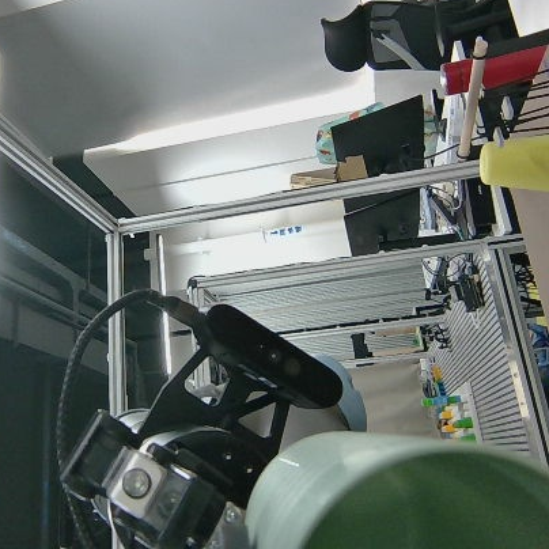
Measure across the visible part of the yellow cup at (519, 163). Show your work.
Physical size ≈ 6.6 cm
Edge pixels: (519, 137), (519, 188)
Apparent size = 188 - 137 = 51 px
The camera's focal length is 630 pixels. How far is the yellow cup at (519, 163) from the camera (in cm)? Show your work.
Depth = focal length × physical size / apparent size = 630 × 6.6 / 51 = 81.5 cm
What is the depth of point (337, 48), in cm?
309.8
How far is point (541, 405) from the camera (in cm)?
172.3
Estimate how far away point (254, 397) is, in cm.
36.9
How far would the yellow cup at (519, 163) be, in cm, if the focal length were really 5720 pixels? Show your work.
Depth = focal length × physical size / apparent size = 5720 × 6.6 / 51 = 740.2 cm
